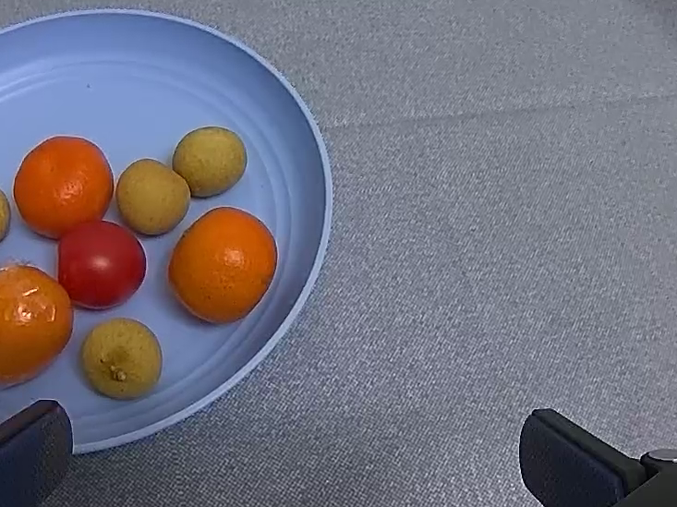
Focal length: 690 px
(1) A hand reaching in from which edge of the photo is less likely to knock the tomato at column 100, row 257, right or left?
Solution: right
(2) Suppose the planner mirrors the frame horizontally. Which side, right or left, holds the tomato at column 100, row 257?
Solution: right
